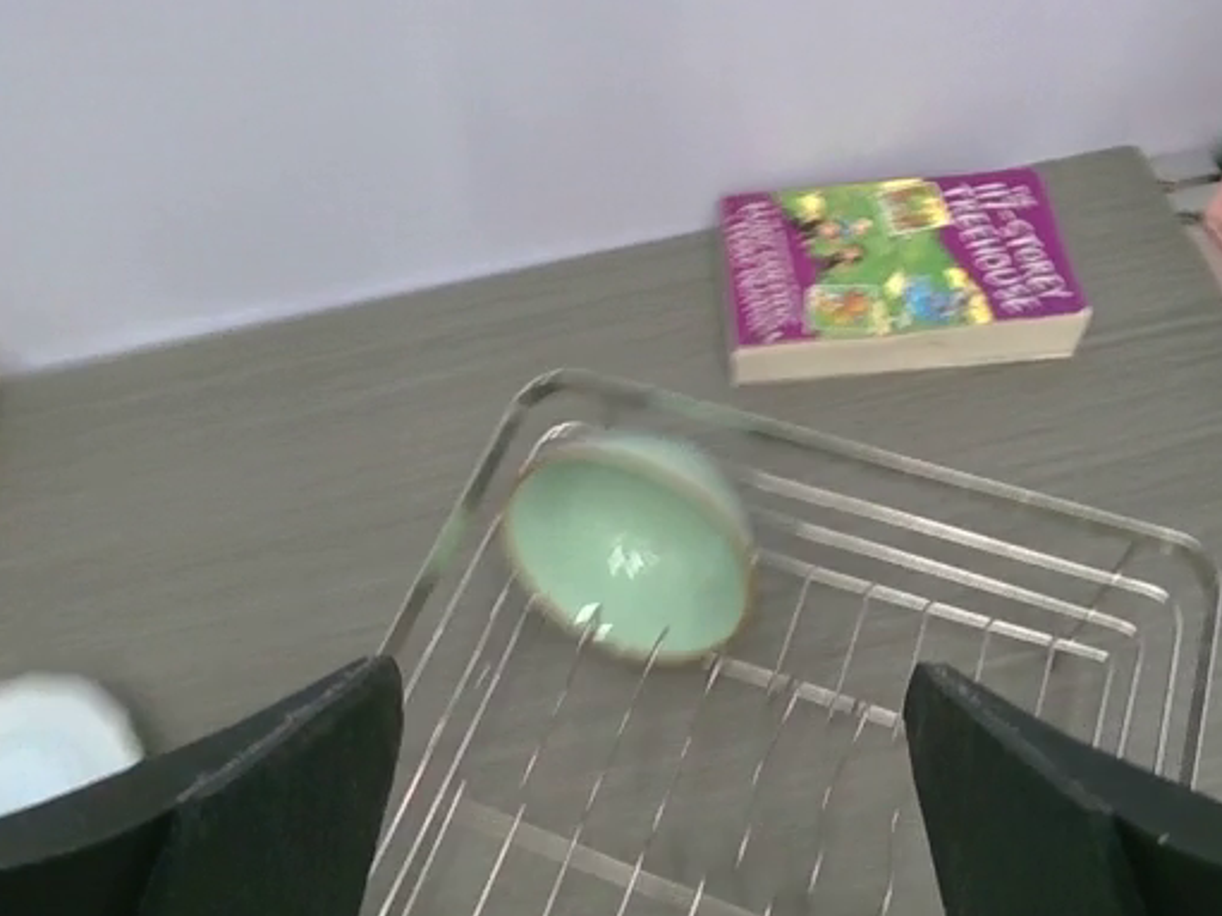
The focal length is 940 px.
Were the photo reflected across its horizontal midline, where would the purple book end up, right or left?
right
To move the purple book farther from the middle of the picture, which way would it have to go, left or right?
right
